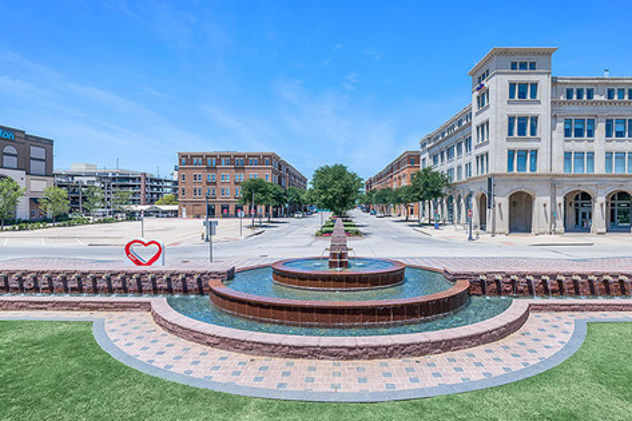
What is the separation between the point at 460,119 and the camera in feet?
177

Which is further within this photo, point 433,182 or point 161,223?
point 161,223

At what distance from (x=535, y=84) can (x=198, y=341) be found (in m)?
42.8

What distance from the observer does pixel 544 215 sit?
1530 inches

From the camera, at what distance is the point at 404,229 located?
52451mm

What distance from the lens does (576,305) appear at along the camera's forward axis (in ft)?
32.9

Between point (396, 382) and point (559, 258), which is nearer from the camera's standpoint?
point (396, 382)

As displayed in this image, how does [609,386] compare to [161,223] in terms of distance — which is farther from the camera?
[161,223]

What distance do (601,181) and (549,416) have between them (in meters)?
43.6

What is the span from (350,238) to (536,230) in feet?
66.0

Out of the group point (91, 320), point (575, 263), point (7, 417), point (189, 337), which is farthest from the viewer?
point (575, 263)

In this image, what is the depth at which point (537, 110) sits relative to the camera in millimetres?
38812

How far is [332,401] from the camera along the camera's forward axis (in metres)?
5.61

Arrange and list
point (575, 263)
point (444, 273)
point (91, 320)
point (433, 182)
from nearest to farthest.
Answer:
1. point (91, 320)
2. point (444, 273)
3. point (575, 263)
4. point (433, 182)

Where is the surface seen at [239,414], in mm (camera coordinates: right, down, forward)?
(-1045, 2868, 5339)

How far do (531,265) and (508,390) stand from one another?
1370cm

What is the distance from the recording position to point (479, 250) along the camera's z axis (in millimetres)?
26323

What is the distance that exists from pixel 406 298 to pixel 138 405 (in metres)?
6.59

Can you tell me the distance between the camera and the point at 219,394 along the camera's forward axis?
5970mm

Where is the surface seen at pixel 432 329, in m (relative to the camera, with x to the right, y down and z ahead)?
(2.78, 2.83, 8.78)

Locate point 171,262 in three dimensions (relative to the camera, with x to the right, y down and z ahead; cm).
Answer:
(-760, 285, 2123)

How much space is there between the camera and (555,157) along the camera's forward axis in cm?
3911

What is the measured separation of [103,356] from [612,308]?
1260 cm
